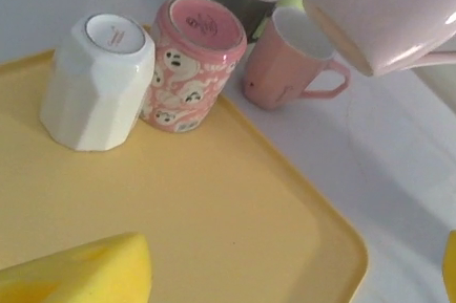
Input: Within 1.8 inches, is the end effector aimed at the mug @ (291, 55)?
Output: No.
Input: distance gripper fingertips→the yellow tray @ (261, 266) in inches? Use a full sentence.
Output: The straight-line distance between the gripper tips and the yellow tray is 12.4 inches.
Input: What's the range from the camera to the mug @ (291, 55) in inches? Use a full sentence.
Output: Along the camera's viewing axis, the mug @ (291, 55) is 17.3 inches out.
